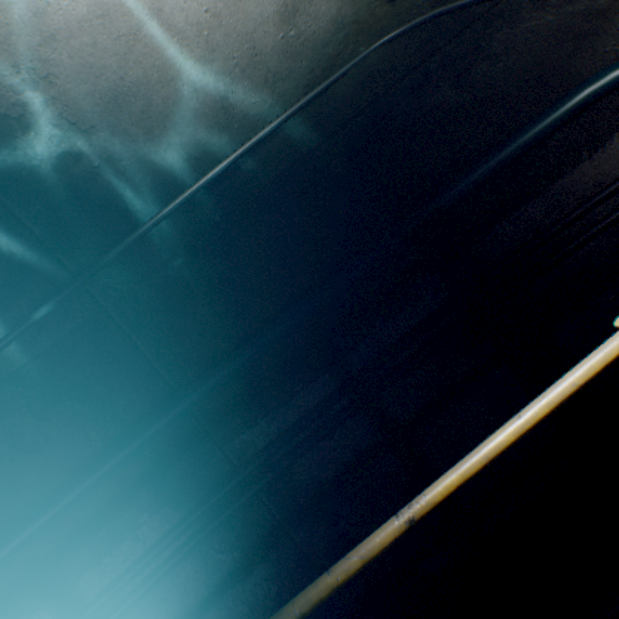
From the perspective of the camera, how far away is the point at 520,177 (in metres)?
2.58

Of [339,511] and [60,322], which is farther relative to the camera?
[339,511]

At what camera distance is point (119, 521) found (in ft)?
7.57

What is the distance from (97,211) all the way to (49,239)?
0.84ft

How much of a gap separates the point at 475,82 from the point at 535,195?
2.18 ft

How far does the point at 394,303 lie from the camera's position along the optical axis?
2623 millimetres

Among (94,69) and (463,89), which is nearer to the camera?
(94,69)

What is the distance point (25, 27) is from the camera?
66.2 inches

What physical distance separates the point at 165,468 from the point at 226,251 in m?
1.15

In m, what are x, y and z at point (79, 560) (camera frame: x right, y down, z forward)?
(-1.10, 1.19, 2.23)

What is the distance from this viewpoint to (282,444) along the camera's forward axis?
2.50 metres

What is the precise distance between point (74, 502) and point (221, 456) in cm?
73

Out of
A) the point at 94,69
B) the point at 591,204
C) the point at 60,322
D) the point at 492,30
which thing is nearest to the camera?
the point at 94,69

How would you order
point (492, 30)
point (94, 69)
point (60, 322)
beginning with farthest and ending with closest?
point (492, 30) → point (60, 322) → point (94, 69)

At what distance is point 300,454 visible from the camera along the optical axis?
8.22 feet

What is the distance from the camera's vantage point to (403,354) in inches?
104

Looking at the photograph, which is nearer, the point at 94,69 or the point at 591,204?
the point at 94,69

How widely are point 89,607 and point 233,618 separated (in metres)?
0.72

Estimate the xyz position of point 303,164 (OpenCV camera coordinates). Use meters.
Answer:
(-0.04, -0.75, 2.41)

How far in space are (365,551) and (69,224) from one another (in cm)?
184

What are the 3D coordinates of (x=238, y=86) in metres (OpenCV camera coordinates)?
(-0.34, -1.06, 2.18)

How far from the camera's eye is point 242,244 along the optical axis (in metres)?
2.42

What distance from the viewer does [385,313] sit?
262 centimetres
